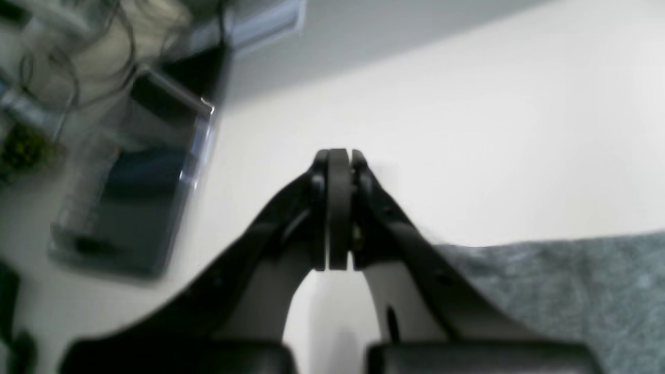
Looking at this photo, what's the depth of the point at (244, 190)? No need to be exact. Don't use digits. Thirty centimetres
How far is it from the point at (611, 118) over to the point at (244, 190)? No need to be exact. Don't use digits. Thirty centimetres
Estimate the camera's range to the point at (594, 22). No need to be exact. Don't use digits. Twenty centimetres
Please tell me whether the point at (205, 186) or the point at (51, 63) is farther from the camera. The point at (51, 63)
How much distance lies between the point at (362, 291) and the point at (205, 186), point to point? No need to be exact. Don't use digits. Twenty-two centimetres
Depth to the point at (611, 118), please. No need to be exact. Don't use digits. Eighteen centimetres
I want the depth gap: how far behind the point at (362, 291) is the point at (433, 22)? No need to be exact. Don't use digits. Three centimetres
